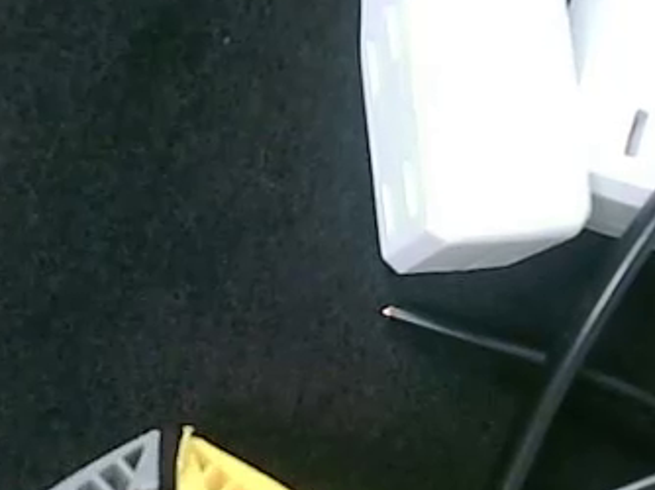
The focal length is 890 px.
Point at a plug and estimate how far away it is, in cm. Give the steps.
Position in the image: (467, 71)
Edges: (363, 74), (570, 52)
Size in the image = √((570 - 363)² + (74 - 52)²) = 208 px
Actual size ≈ 2.6 cm
Depth = focal length · actual size / size in the image = 890 · 2.6 / 208 = 11.1 cm
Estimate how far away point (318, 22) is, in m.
0.132
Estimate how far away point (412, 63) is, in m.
0.106
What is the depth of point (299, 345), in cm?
13.0
